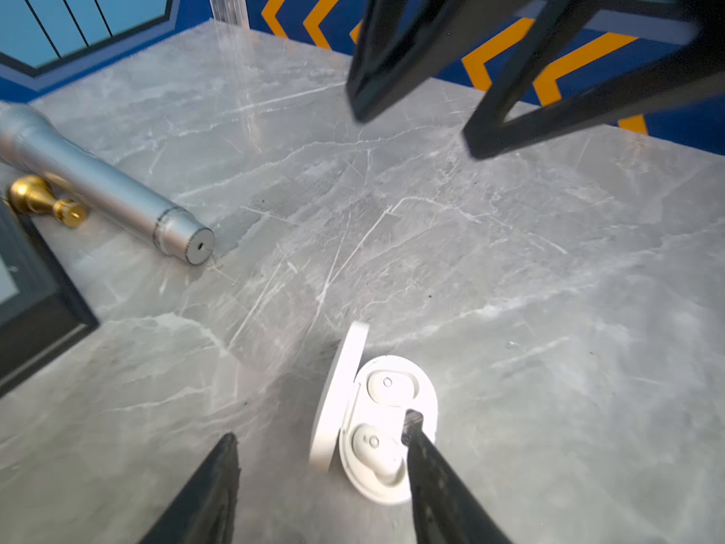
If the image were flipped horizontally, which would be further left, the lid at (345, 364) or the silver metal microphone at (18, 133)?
the lid
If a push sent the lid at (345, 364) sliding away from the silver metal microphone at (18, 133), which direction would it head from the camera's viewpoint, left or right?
right
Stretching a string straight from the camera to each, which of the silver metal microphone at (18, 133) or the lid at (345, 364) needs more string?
the silver metal microphone
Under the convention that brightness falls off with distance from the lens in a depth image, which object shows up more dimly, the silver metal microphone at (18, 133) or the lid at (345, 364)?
the silver metal microphone
